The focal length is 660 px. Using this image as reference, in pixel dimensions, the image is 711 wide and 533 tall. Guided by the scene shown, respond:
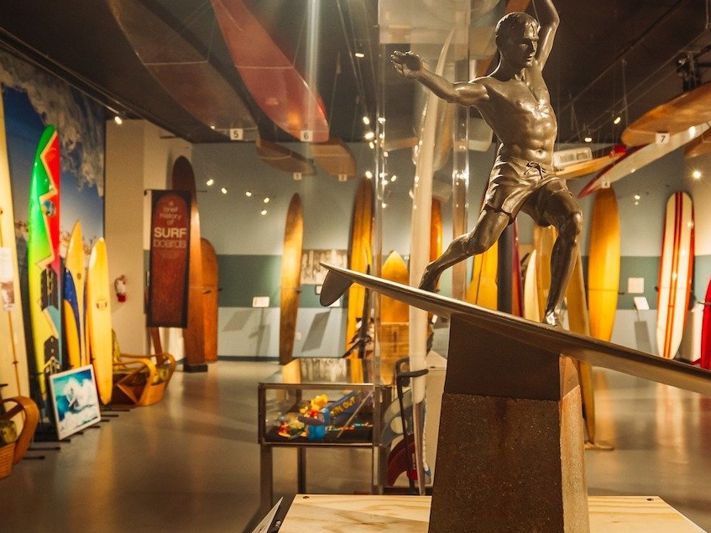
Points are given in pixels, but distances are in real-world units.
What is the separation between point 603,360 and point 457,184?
123 inches

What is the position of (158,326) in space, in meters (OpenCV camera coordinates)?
(-2.41, 0.74, 8.72)

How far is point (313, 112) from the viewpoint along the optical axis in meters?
6.98

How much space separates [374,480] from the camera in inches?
149

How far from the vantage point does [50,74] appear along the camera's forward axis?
24.9ft

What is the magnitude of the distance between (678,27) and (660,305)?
578 cm

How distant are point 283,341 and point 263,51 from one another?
4.73 m

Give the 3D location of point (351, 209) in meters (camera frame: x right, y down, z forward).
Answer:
(-0.03, -0.81, 9.40)

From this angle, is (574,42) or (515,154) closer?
(515,154)

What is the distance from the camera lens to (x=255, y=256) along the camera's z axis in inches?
415

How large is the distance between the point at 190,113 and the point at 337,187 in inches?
114

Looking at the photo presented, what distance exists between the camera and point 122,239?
9124 millimetres

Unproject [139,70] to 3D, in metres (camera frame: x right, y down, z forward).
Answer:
(-2.30, -2.13, 7.53)

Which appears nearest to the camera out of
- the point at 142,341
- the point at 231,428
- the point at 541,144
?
the point at 541,144

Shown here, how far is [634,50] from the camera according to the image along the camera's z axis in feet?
21.0

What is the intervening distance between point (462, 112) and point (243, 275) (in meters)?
7.16

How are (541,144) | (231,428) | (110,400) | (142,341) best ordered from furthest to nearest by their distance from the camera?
(142,341) > (110,400) > (231,428) > (541,144)

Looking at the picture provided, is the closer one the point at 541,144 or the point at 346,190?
the point at 541,144

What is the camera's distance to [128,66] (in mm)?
7460

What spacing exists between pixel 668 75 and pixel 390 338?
4.65m

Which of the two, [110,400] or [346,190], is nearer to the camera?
[110,400]

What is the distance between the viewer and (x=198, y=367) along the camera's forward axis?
10.4 meters

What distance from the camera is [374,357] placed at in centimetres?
398
